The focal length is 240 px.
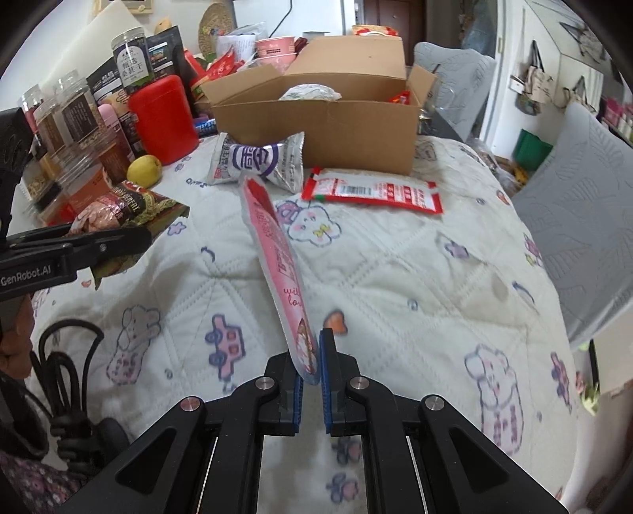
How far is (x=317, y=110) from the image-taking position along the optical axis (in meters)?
0.198

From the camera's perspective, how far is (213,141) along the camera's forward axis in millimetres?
363

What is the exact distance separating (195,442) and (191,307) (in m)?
0.134

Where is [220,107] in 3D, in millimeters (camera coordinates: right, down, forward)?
(-104, -186, 220)

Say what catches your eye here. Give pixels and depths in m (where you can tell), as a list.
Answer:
- long pink cone-shaped foil packet (277, 261)
- white quilted cloth (396, 277): 0.167 m

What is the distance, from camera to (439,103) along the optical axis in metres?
0.368

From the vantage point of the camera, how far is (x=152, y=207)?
14.0cm

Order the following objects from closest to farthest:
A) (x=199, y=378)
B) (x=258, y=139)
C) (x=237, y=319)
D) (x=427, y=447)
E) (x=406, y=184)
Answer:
(x=427, y=447) → (x=199, y=378) → (x=237, y=319) → (x=406, y=184) → (x=258, y=139)

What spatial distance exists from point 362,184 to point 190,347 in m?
0.207

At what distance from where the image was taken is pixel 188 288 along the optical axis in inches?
7.03

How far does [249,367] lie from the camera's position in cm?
14.0

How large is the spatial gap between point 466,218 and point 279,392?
222mm

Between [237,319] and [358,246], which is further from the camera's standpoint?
[358,246]

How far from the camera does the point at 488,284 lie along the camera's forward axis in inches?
6.00

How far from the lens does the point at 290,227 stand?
206mm

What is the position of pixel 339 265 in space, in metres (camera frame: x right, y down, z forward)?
(0.021, -0.003, 0.179)

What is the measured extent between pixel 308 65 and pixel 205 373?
51.7 centimetres

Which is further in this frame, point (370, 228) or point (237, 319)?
point (370, 228)
